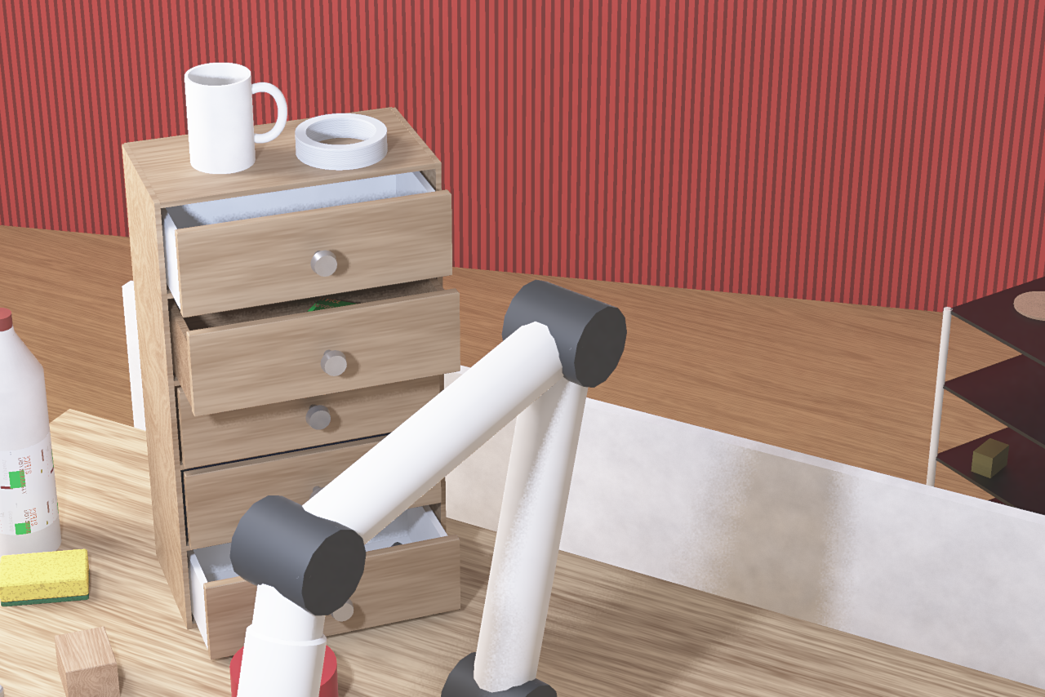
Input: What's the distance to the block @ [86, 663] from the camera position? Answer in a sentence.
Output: It's 8.3 ft away.
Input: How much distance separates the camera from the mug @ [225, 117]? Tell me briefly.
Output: About 8.1 ft from the camera.
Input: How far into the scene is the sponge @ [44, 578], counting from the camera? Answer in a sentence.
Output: It's 8.9 ft away.
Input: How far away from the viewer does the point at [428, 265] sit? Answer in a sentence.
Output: It's 8.2 ft away.
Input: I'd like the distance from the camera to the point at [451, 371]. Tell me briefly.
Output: Approximately 8.3 ft.
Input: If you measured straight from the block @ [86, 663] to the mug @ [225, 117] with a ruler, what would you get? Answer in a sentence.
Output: My estimate is 2.0 ft.
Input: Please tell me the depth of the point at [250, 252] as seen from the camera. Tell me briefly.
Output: Estimated at 7.9 ft.
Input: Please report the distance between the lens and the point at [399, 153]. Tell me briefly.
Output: Approximately 8.3 ft.
